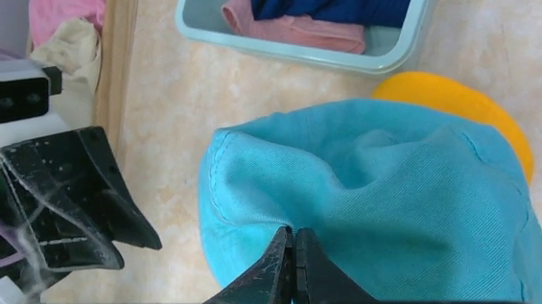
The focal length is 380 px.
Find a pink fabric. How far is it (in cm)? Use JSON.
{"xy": [303, 31], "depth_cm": 48.9}
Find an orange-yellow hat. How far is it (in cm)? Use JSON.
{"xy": [420, 88], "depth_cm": 32.3}
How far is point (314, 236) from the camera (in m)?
0.129
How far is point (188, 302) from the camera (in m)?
0.604
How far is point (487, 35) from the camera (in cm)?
43.8
